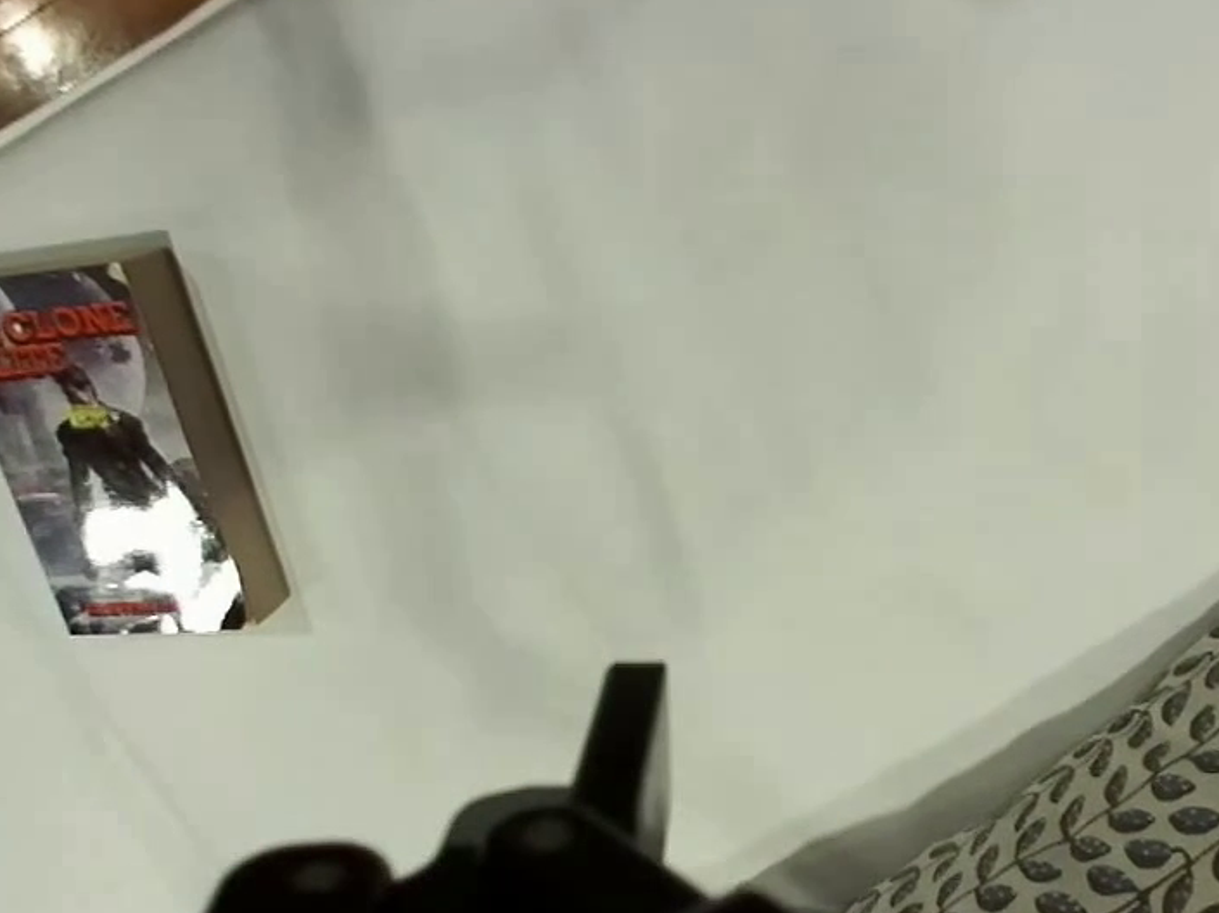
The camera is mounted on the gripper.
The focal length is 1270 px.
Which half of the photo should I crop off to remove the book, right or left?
left
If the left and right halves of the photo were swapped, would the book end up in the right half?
yes
